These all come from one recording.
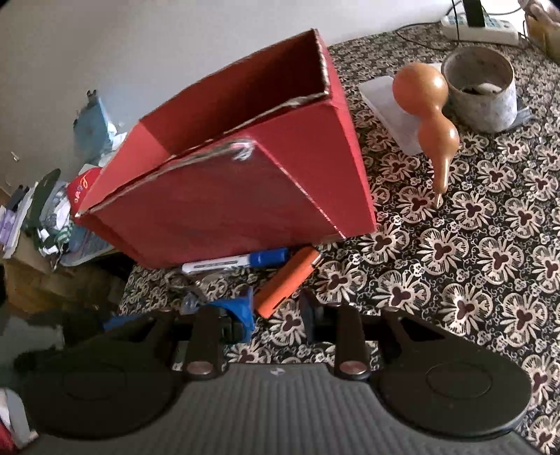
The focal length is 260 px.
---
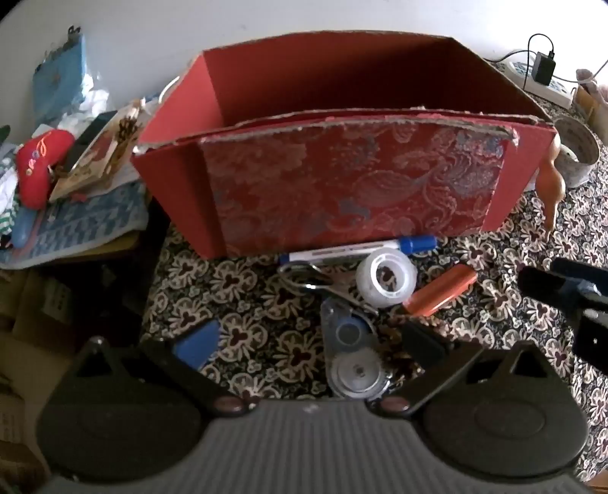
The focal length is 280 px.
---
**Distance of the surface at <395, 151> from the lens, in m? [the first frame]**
0.245 m.

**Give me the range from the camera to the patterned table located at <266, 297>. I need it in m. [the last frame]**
0.223 m.

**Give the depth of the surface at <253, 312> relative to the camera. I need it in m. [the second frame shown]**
0.217 m.

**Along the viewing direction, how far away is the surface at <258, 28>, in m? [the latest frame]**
0.442 m.

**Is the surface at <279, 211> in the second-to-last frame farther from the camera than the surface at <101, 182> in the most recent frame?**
No.

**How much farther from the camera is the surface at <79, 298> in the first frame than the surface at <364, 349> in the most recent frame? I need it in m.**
0.718 m.

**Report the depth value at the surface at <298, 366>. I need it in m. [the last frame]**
0.193 m.

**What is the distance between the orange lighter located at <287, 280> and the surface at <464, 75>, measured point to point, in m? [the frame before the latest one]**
0.295 m.

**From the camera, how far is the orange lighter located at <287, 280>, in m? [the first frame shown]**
0.208 m.

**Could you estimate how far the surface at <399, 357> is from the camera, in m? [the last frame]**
0.181 m.

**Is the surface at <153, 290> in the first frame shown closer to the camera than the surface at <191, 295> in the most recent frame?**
No.

